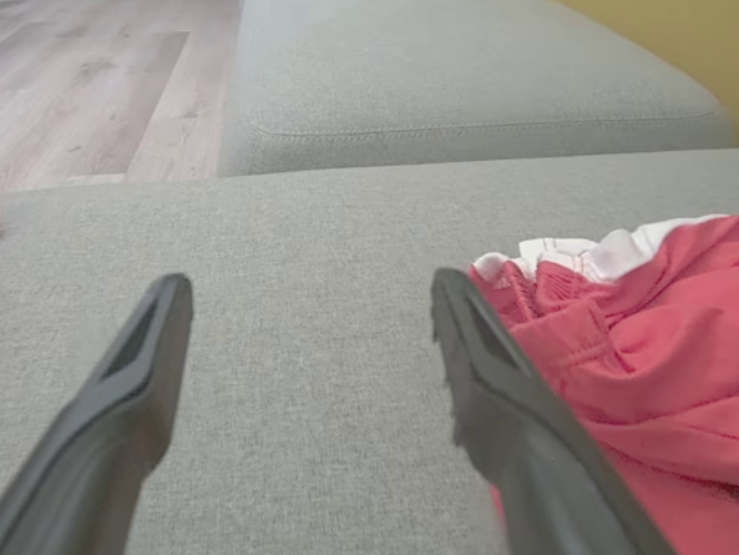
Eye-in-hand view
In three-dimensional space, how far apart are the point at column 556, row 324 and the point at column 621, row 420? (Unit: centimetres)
I get 3.6 centimetres.
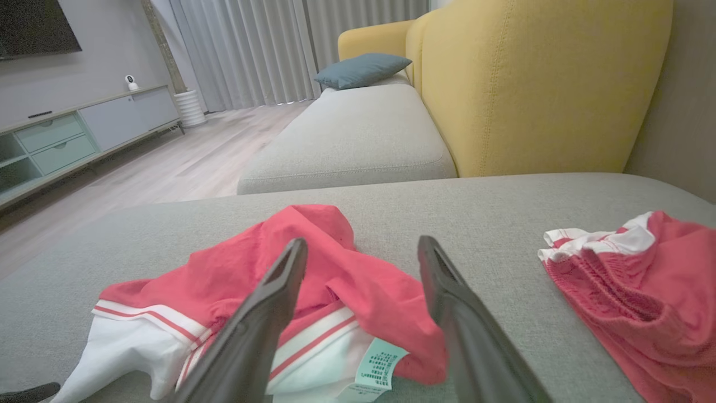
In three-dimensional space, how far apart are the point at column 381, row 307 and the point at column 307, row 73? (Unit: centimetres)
I get 392.3 centimetres.
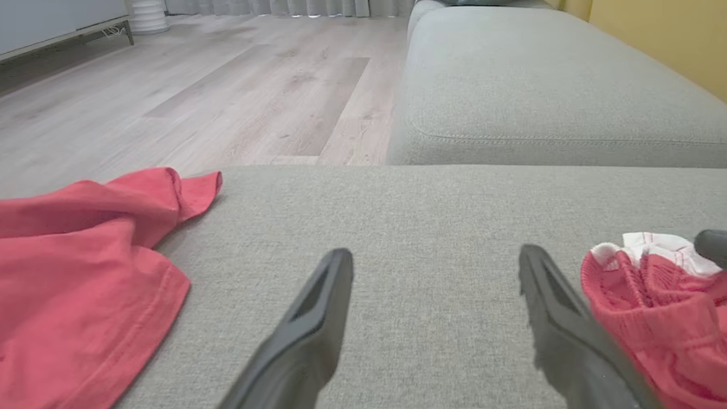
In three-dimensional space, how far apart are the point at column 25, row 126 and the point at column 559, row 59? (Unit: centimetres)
I get 184.7 centimetres.
